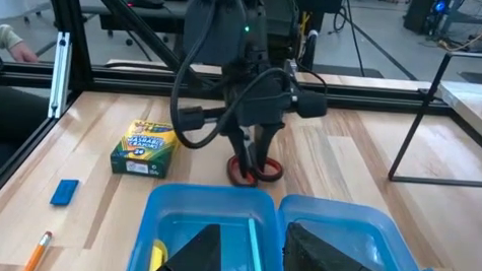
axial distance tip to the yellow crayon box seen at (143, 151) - 32.9 cm
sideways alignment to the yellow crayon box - left by 11.7 cm
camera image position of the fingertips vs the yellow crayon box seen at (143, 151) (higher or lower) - lower
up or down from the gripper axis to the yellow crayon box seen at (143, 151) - down
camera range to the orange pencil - 33.6 cm
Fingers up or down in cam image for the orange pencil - down
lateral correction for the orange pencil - left
